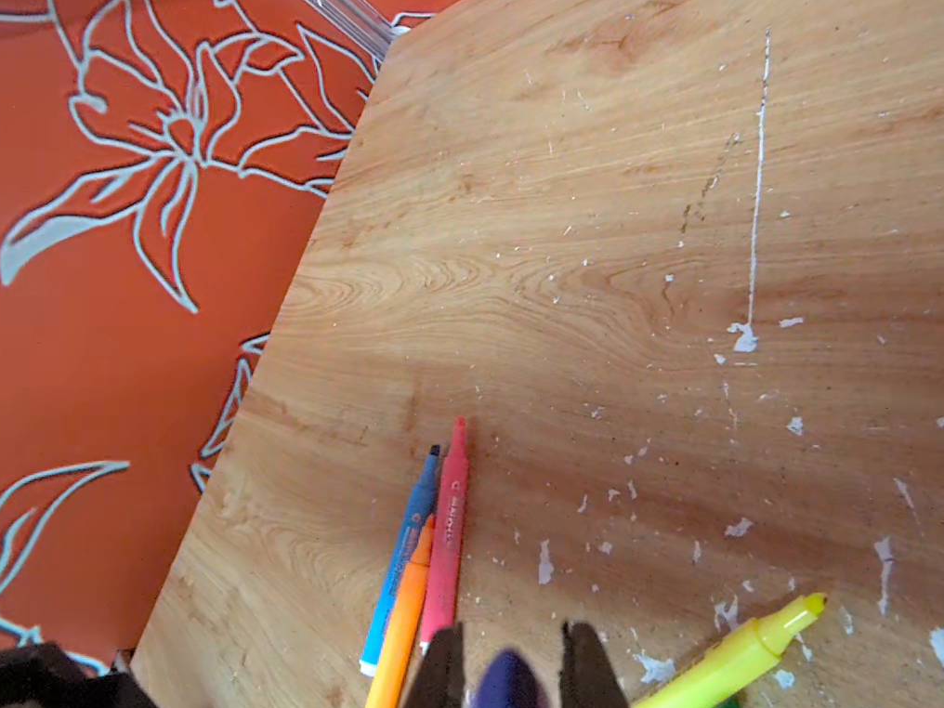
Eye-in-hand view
If the yellow pen at pixel (733, 663) were pushed sideways toward the image's nearest edge, would it go left or right?
right
Seen from the camera, to align the gripper with the yellow pen at pixel (733, 663), should I move the yellow pen at pixel (733, 663) right or left?
left
